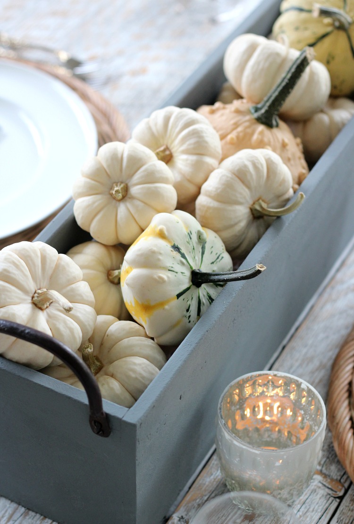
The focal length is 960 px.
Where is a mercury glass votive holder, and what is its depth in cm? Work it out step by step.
Position in the image: (270, 434)
Edge pixels: (269, 494), (271, 371)
Size in pixels = sqrt((271 - 269)^2 + (494 - 371)^2) = 123 px
Physical size: about 8.7 cm
Depth = focal length * physical size / size in pixels = 960 * 8.7 / 123 = 67.9 cm
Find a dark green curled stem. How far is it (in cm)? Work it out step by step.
Position in the image: (281, 91)
Edge pixels: (259, 122), (311, 48)
Size in pixels = sqrt((311 - 259)^2 + (122 - 48)^2) = 90 px
Physical size: about 7.5 cm
Depth = focal length * physical size / size in pixels = 960 * 7.5 / 90 = 80.0 cm
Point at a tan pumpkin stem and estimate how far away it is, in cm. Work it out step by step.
Position in the image: (268, 211)
Edge pixels: (252, 211), (300, 203)
Size in pixels = sqrt((300 - 252)^2 + (211 - 203)^2) = 49 px
Physical size: about 3.7 cm
Depth = focal length * physical size / size in pixels = 960 * 3.7 / 49 = 72.5 cm
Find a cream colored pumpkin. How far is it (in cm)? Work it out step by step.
Position in the image: (175, 275)
Edge pixels: (148, 334), (197, 221)
Size in pixels = sqrt((197 - 148)^2 + (334 - 221)^2) = 123 px
Physical size: about 8.5 cm
Depth = focal length * physical size / size in pixels = 960 * 8.5 / 123 = 66.3 cm
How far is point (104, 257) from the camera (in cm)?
72.2
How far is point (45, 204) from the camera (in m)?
0.819
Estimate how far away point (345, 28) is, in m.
0.886
